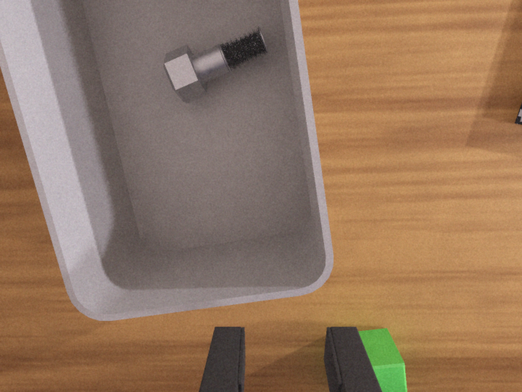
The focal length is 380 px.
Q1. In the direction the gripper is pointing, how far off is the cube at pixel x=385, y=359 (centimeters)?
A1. 5.6 cm.

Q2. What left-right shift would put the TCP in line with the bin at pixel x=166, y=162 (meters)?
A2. Left by 0.068 m.

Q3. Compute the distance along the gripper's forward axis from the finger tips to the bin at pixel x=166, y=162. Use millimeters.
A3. 118 mm.

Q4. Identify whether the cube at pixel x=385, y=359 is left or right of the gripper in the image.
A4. Right.

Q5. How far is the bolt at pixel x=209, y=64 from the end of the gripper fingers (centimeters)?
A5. 14.3 cm.

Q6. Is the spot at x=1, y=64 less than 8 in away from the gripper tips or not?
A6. Yes.

